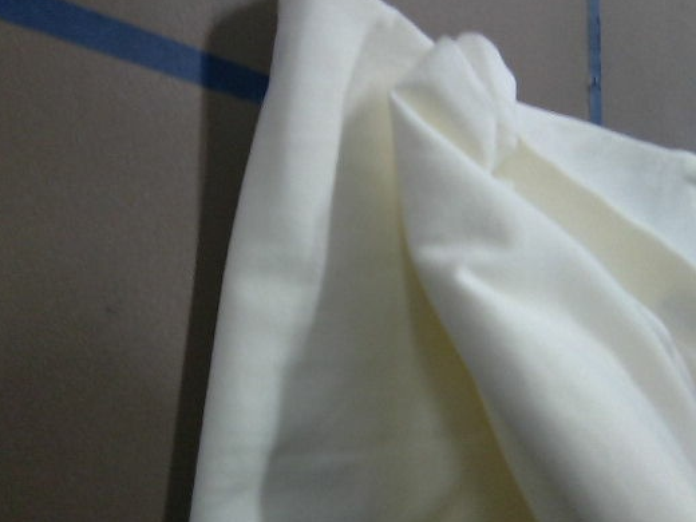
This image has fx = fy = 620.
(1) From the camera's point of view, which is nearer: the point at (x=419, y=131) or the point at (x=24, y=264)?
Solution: point at (x=24, y=264)
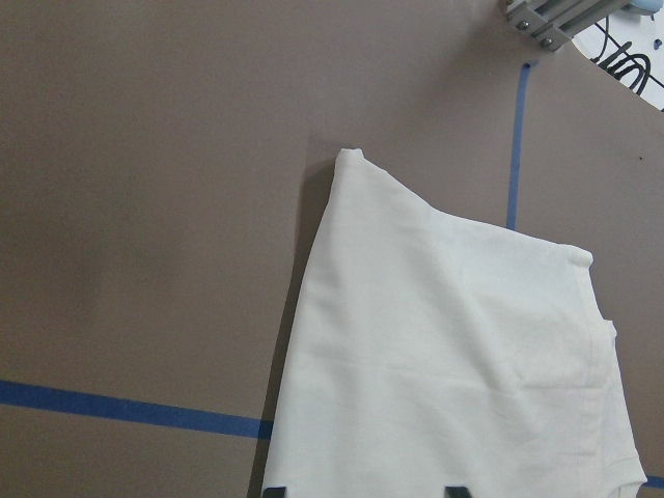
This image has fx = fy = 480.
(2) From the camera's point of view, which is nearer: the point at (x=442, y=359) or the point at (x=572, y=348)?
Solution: point at (x=442, y=359)
